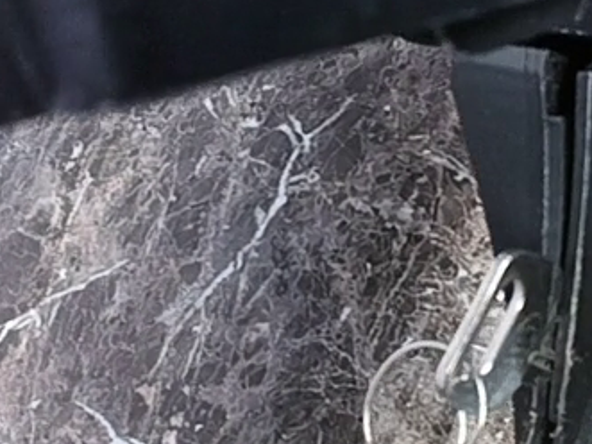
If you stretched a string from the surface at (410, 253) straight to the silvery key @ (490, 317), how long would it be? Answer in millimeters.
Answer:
Approximately 266 millimeters.
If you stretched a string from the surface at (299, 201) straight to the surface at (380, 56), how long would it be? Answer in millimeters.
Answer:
Approximately 118 millimeters.
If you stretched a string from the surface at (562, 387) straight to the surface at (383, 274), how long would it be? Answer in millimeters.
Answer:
Approximately 258 millimeters.
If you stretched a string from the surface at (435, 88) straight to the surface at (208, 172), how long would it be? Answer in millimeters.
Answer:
Approximately 167 millimeters.
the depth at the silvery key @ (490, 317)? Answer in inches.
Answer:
Its depth is about 3.4 inches.
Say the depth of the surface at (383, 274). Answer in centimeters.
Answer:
Maybe 35.2 centimeters.
